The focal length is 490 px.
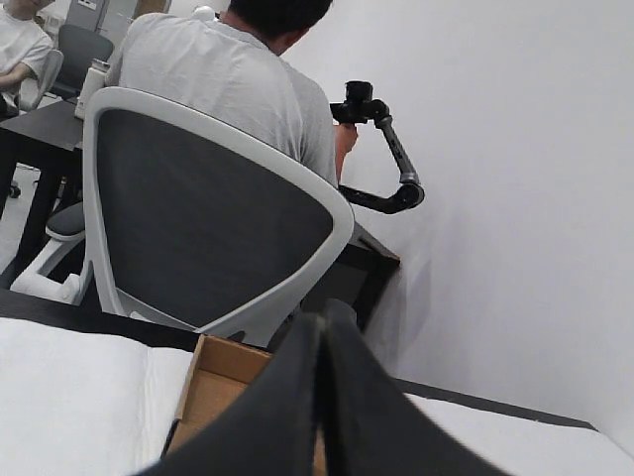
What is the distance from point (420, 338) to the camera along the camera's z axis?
1424 mm

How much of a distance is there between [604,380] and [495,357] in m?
0.28

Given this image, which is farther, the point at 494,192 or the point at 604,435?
the point at 494,192

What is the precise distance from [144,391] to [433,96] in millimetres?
1475

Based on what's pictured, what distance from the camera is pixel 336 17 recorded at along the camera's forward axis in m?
2.93

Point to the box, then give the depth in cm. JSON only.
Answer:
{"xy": [214, 382], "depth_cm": 53.4}

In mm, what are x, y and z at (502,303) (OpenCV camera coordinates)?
(441, 208, 1174)

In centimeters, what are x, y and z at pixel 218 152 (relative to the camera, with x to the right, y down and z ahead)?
(-15.0, -9.8, 74.0)

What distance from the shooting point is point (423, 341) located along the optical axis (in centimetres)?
141.1

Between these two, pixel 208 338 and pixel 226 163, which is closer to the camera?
pixel 208 338

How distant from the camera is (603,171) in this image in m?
1.02

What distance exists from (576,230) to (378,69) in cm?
134.5

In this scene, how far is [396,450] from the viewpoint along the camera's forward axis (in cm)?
6.4

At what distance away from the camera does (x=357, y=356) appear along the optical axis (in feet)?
0.30

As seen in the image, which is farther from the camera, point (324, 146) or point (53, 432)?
point (324, 146)

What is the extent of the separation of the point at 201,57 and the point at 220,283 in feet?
1.29

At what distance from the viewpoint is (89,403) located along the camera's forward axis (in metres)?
0.43

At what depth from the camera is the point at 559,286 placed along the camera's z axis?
1.04 metres
